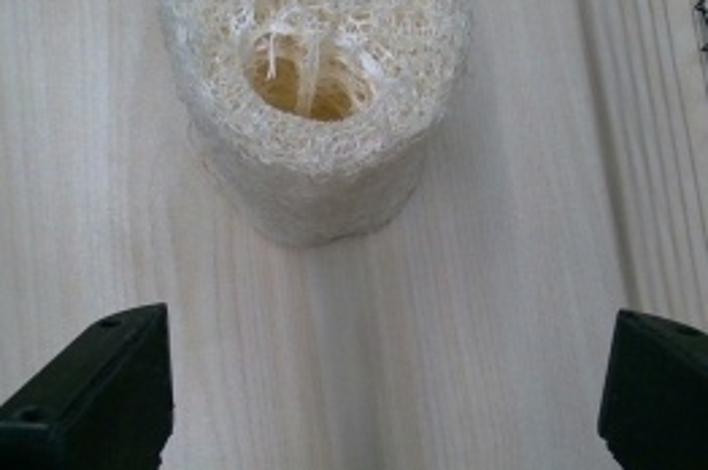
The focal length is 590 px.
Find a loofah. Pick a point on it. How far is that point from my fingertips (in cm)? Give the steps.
Where the fingertips would meet: pixel (375, 328), depth ~ 11.2 cm
Loofah: pixel (320, 52), depth ~ 11.0 cm
Ahead = object depth - fingertip depth = 11.0 - 11.2 = -0.2 cm
Right of the fingertips ~ -1.0 cm
Down from the fingertips ~ -5.2 cm
Total distance = sqrt(ahead**2 + right**2 + down**2) = sqrt((-0.2)**2 + (-1.0)**2 + (-5.2)**2) = 5.3 cm
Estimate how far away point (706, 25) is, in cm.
19.0
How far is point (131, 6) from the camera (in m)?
0.188
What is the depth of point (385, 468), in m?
0.180
